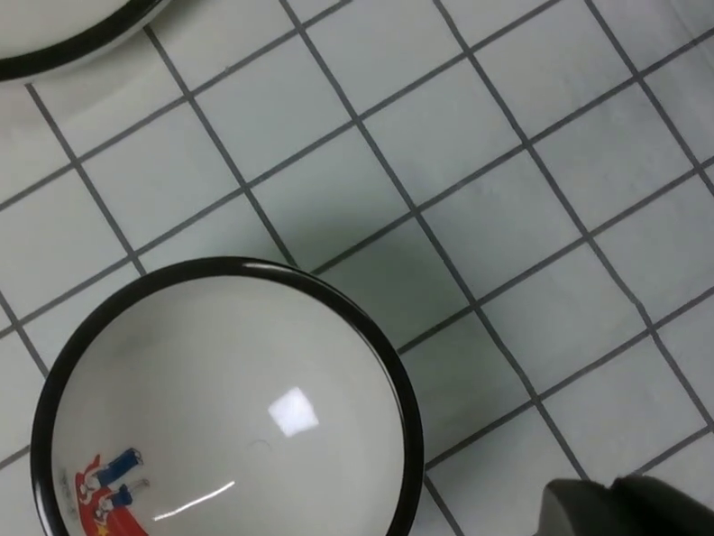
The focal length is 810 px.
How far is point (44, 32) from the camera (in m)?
0.293
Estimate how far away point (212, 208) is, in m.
0.297
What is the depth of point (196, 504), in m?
0.278
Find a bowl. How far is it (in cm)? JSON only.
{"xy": [226, 452], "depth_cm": 28.1}
